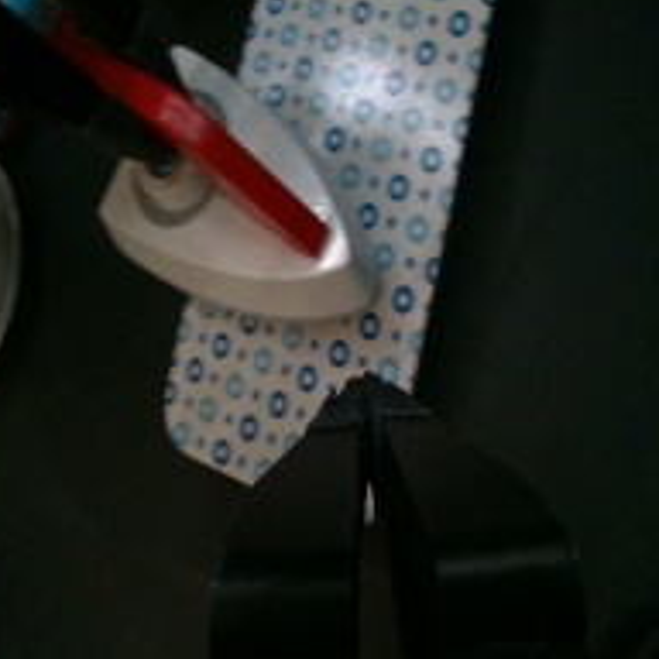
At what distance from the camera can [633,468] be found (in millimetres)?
220

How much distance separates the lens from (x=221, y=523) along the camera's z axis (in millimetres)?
277

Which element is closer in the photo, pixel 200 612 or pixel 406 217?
pixel 406 217

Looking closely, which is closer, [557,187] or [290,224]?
[290,224]

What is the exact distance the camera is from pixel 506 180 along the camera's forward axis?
0.25 metres

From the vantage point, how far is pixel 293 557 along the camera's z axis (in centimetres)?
7.4

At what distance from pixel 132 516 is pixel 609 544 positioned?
23.7 centimetres

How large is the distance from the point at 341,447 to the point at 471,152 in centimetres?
18.8

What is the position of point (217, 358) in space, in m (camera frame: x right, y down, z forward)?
(-0.052, 0.010, 0.251)

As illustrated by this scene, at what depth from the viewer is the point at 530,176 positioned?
24.9 cm

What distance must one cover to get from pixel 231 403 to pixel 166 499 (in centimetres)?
7.5

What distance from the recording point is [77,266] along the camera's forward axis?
33.2 centimetres

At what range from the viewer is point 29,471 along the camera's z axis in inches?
12.72

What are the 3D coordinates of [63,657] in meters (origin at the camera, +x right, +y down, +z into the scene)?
(-0.148, 0.137, 0.298)

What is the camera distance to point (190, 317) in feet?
0.85

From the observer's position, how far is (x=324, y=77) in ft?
0.81

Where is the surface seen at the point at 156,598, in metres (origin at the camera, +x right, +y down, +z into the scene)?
(-0.092, 0.107, 0.284)

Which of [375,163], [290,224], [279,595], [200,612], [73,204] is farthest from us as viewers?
[73,204]

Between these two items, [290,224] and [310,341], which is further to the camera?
[310,341]

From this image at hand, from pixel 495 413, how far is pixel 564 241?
66 millimetres

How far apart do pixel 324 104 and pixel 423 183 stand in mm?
55

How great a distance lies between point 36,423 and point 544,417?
28.7cm

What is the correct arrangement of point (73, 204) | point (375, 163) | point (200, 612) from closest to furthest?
1. point (375, 163)
2. point (200, 612)
3. point (73, 204)
